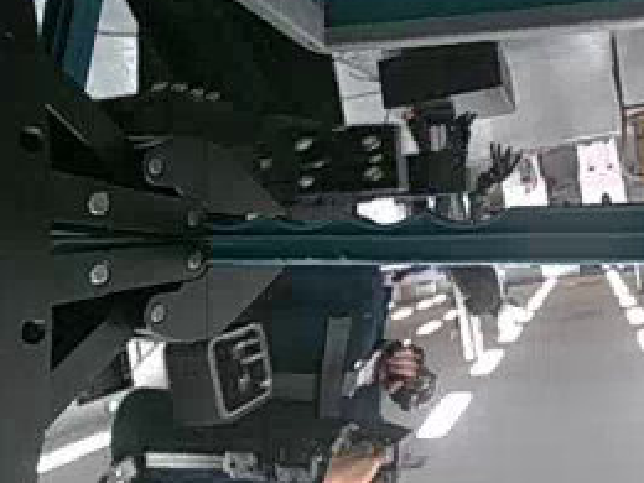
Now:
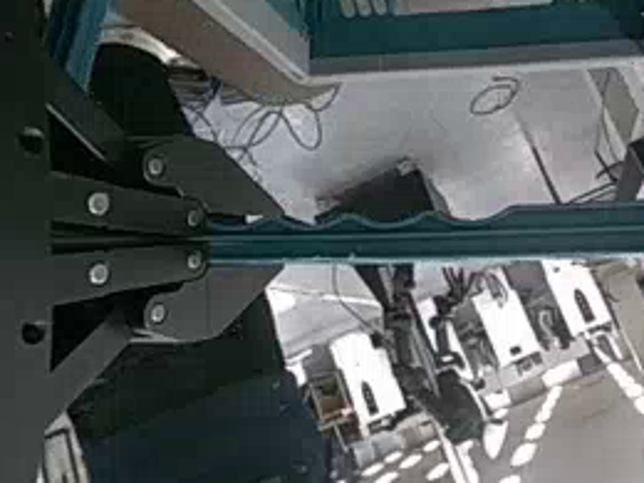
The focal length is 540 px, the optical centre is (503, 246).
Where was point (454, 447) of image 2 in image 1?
[470, 317]
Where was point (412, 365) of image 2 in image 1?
hidden
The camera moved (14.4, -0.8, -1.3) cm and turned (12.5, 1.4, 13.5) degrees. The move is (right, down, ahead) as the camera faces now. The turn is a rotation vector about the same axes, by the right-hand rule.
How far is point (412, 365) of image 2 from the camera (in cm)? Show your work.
In image 1: hidden, so can't triangulate
Depth by eye ~ 252.3 cm
